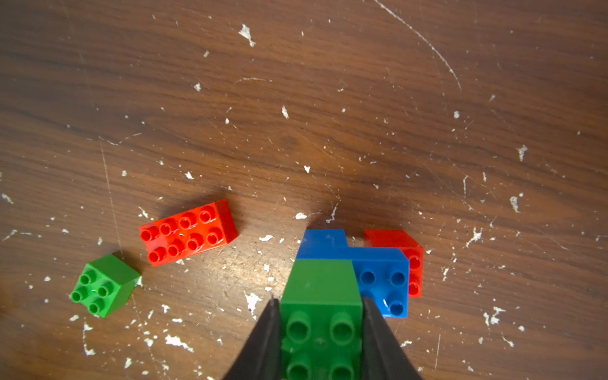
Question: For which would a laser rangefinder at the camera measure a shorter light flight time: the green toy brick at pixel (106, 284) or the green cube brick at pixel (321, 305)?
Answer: The green cube brick

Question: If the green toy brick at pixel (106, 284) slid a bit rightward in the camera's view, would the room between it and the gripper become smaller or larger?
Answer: Smaller

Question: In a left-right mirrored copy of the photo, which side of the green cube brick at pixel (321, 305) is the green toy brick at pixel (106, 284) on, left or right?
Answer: Right

